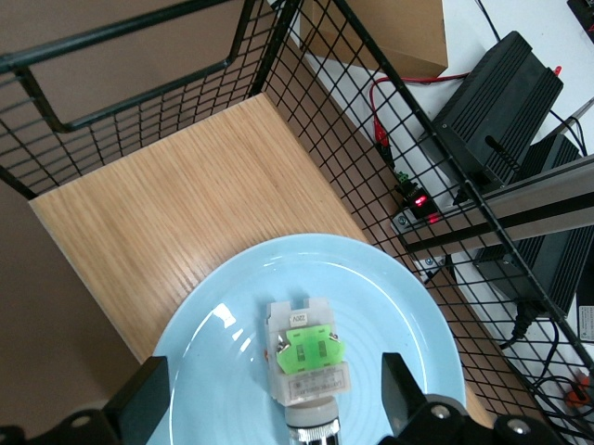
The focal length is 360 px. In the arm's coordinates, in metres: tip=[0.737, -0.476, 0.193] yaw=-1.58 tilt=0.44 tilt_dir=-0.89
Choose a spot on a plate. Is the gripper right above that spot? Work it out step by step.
Plate: at (213, 340)
Spot straight below the gripper: (266, 356)
Offset right in the picture ≈ -0.024 m
Offset up in the picture ≈ 0.007 m
Picture right, in the arm's axes = (cos(yaw), sin(yaw)) = (cos(-1.58), sin(-1.58)) = (-0.009, -1.000)
Picture up, in the arm's axes = (-sin(yaw), cos(yaw)) = (1.000, -0.009)
Move = offset right × picture right + offset up × picture up = -0.024 × (-0.009, -1.000) + 0.007 × (1.000, -0.009) = (0.007, 0.024) m
Target = tip + move = (0.737, -0.476) + (0.007, 0.024) = (0.744, -0.452) m
Distance to move = √(0.007² + 0.024²) = 0.025 m
Lined up (within 0.02 m)? 0.025 ≥ 0.02, so no
